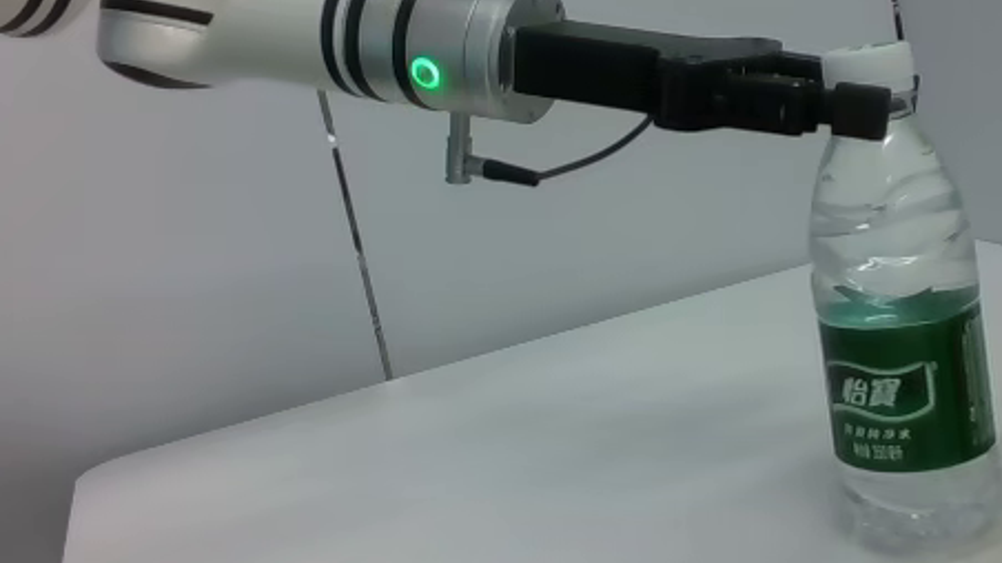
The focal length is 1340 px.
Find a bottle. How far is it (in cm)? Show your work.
Pixel: (890, 240)
Opposite edges: (868, 48), (924, 546)
Size in the image = √((924 - 868)² + (546 - 48)²) = 501 px
Real size ≈ 18.3 cm
Distance = focal length · real size / size in the image = 1340 · 18.3 / 501 = 48.9 cm
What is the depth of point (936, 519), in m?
0.489
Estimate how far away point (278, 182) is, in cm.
84.6
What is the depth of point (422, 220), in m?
0.878
